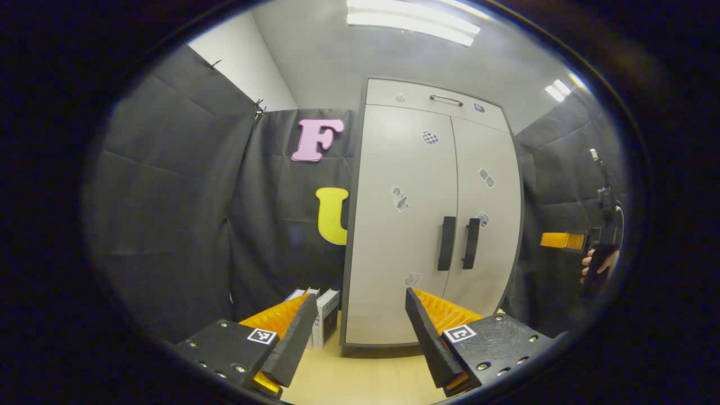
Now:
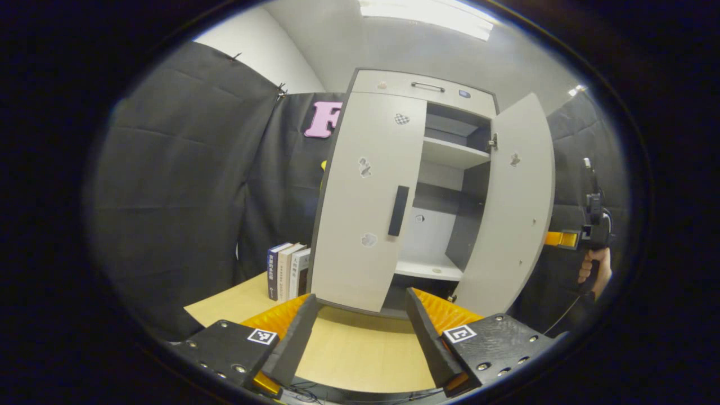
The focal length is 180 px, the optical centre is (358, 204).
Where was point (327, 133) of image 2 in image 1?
[318, 155]
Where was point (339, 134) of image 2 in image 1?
[361, 157]
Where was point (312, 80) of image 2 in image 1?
[287, 98]
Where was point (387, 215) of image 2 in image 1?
[432, 250]
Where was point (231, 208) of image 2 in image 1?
[216, 250]
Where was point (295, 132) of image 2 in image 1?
[279, 156]
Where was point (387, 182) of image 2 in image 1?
[427, 213]
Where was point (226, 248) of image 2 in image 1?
[219, 296]
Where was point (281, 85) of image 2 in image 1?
[259, 102]
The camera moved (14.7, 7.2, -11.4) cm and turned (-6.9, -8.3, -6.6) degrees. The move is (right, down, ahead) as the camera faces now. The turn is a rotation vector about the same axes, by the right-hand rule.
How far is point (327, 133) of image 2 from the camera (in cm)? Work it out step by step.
Same point in image 1: (318, 155)
Lens distortion: too large to triangulate
Estimated depth ≈ 105.2 cm
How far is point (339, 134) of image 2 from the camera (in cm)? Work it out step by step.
Same point in image 1: (361, 157)
Lens distortion: too large to triangulate
Estimated depth ≈ 52.7 cm
